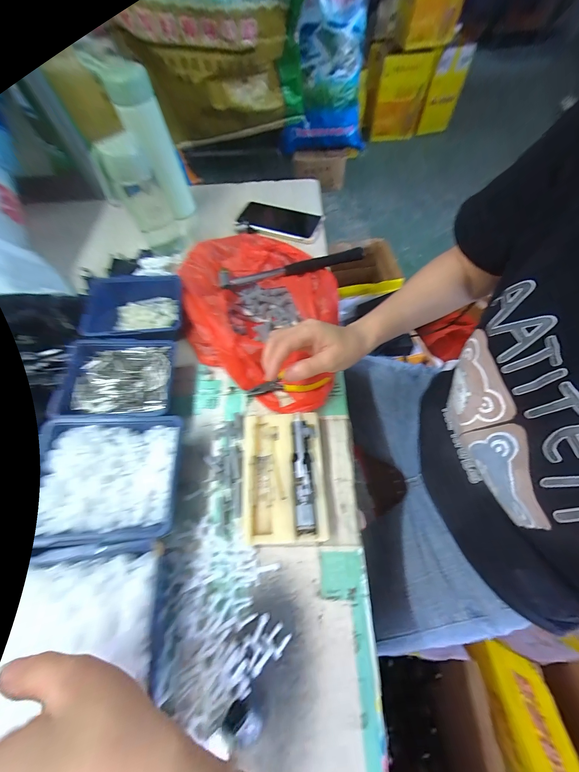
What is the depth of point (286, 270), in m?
0.419
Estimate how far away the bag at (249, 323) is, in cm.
39.0
